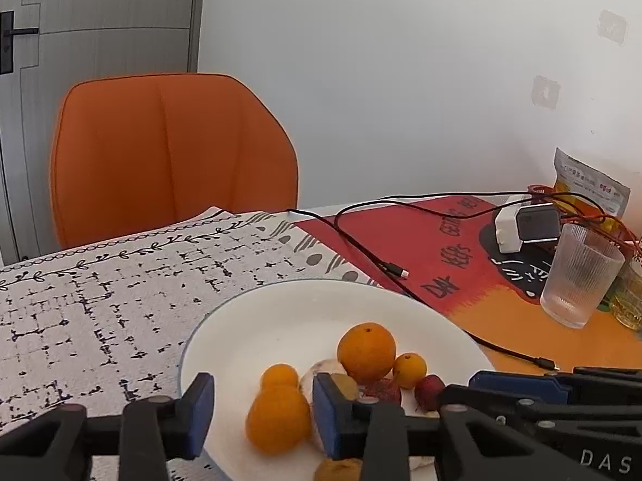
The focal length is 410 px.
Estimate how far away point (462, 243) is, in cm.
52.3
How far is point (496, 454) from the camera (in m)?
0.07
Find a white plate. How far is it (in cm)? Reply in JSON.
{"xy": [295, 322], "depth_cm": 29.9}
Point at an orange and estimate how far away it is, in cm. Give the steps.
Position in the image: (367, 349)
Edges: (347, 331), (388, 372)
Span in pixels = √((388 - 347)² + (372 - 331)²) = 58 px
Physical span ≈ 4.0 cm
Distance from the camera = focal length · physical span / span in pixels = 410 · 4.0 / 58 = 28.3 cm
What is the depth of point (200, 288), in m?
0.35
